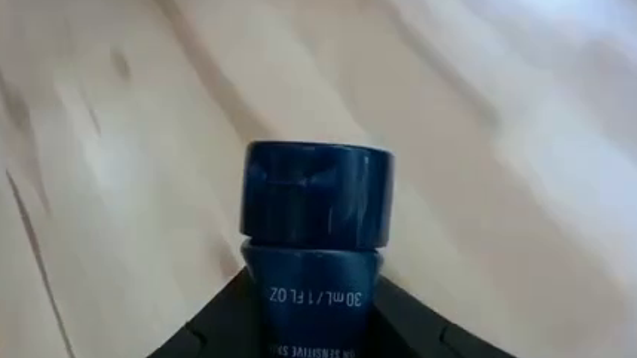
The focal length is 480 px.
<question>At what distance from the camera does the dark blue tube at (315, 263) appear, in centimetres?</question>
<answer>8.5 cm</answer>
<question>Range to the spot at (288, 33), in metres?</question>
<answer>0.280 m</answer>
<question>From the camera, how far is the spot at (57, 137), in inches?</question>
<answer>10.1 in</answer>
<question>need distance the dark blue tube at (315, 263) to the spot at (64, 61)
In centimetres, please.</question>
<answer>26.4 cm</answer>
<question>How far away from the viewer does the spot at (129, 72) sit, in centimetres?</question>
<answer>27.5 cm</answer>
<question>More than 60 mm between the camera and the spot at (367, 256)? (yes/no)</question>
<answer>Yes</answer>
